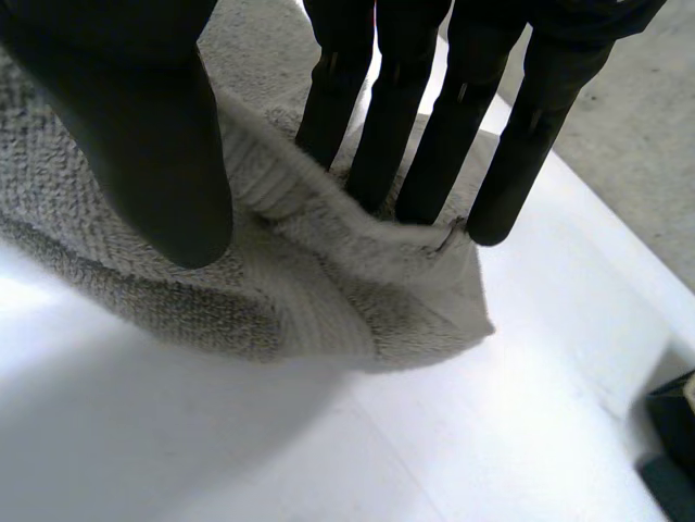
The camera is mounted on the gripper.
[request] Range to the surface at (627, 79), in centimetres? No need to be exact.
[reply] 52 centimetres
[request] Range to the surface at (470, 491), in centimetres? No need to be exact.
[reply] 18 centimetres
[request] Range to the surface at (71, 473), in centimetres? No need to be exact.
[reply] 11 centimetres
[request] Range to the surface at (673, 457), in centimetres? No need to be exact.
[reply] 24 centimetres
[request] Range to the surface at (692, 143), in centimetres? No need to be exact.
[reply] 50 centimetres
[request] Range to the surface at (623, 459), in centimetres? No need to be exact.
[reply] 24 centimetres
